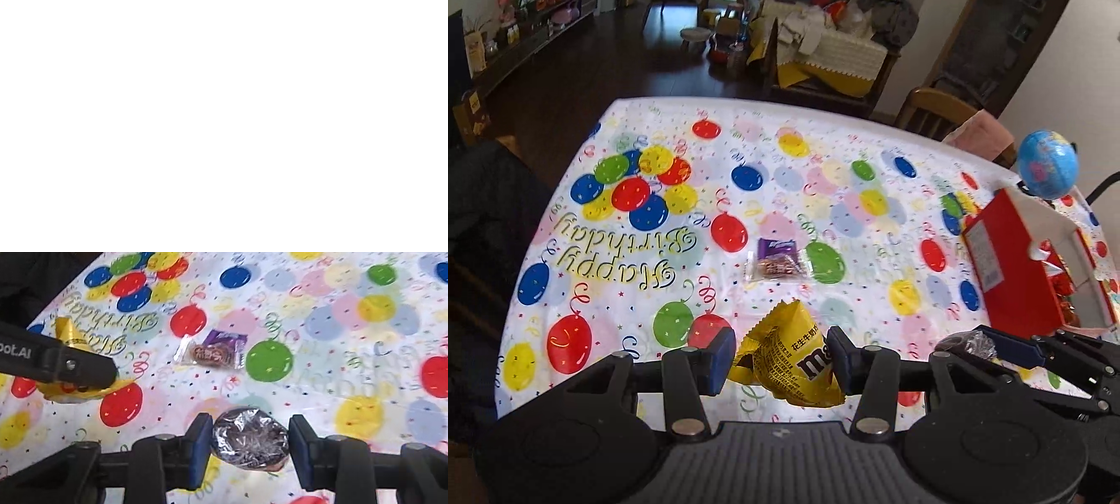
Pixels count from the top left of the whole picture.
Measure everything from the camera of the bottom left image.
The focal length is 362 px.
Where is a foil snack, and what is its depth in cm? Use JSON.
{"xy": [251, 437], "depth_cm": 13.5}
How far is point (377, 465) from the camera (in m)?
0.088
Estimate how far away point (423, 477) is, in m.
0.072
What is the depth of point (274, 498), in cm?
24.4
